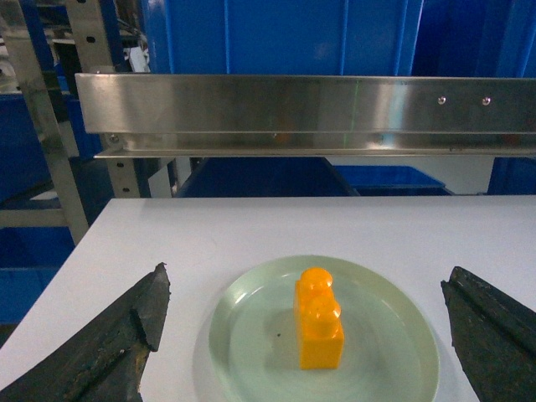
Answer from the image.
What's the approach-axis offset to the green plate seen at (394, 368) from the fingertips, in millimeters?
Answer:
89
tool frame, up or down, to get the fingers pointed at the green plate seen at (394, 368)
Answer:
down
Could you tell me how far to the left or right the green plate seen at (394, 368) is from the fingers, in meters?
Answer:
right 0.084
